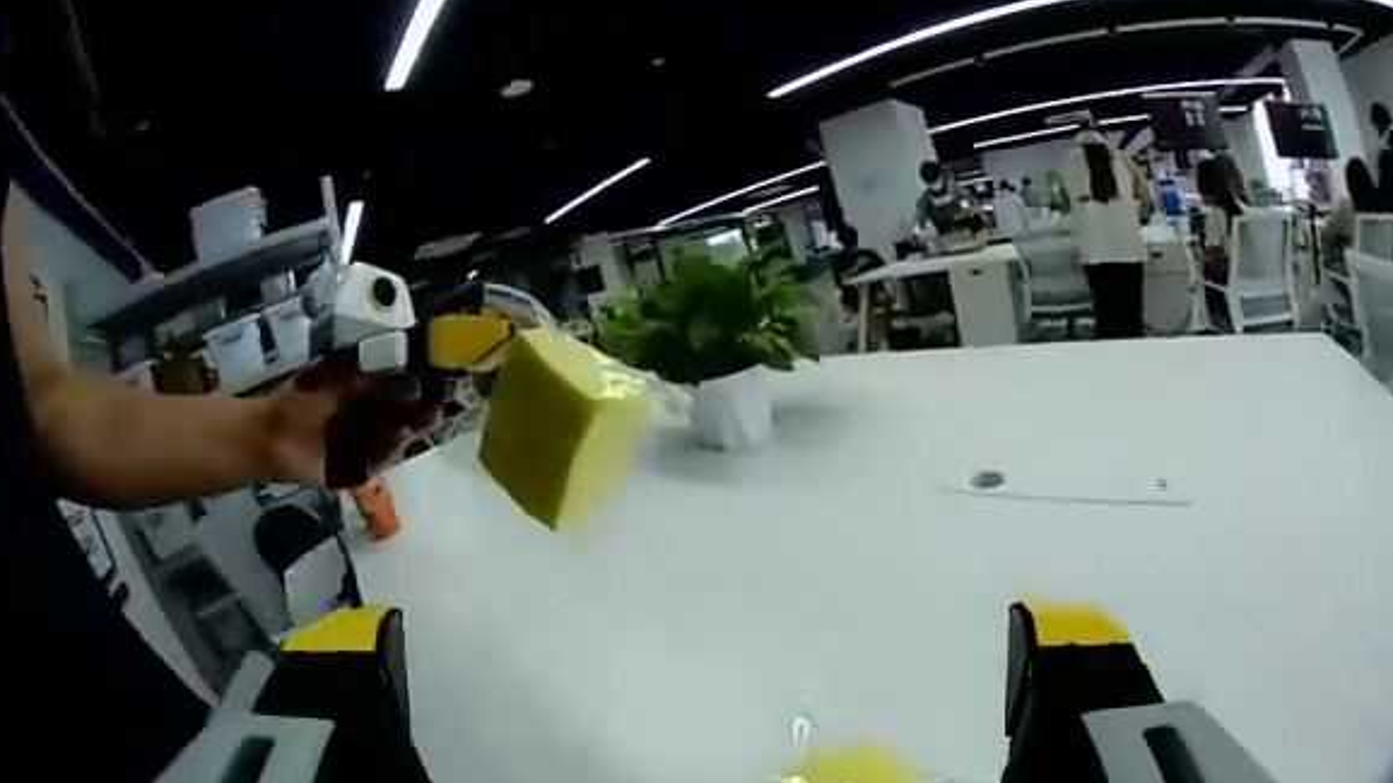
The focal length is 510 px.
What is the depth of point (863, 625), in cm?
37.1
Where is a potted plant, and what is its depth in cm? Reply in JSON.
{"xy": [716, 326], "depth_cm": 77.2}
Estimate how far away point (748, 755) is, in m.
0.275
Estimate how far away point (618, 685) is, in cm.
37.2
